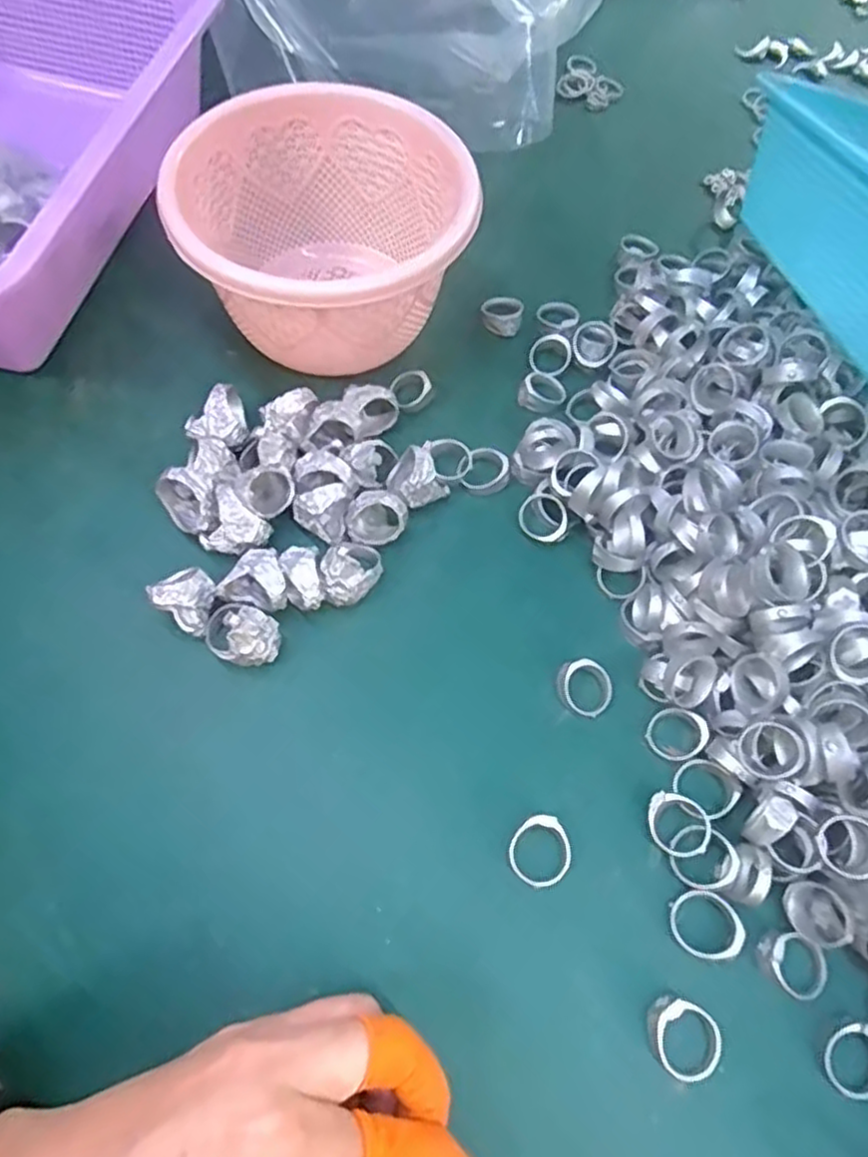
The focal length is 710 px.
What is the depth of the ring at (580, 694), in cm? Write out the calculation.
Opposite edges: (584, 657), (584, 718)
True size ≈ 2.8 cm
Size in the image = 718 - 657 = 61 px
Depth = focal length * true size / size in the image = 710 * 2.8 / 61 = 32.6 cm
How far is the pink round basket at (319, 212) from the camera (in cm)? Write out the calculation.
Opposite edges: (156, 208), (482, 208)
True size ≈ 17.3 cm
Size in the image = 482 - 156 = 326 px
Depth = focal length * true size / size in the image = 710 * 17.3 / 326 = 37.7 cm
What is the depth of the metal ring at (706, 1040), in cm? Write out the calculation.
Opposite edges: (684, 999), (685, 1084)
True size ≈ 3.2 cm
Size in the image = sqrt((685 - 684)^2 + (1084 - 999)^2) = 85 px
Depth = focal length * true size / size in the image = 710 * 3.2 / 85 = 26.7 cm
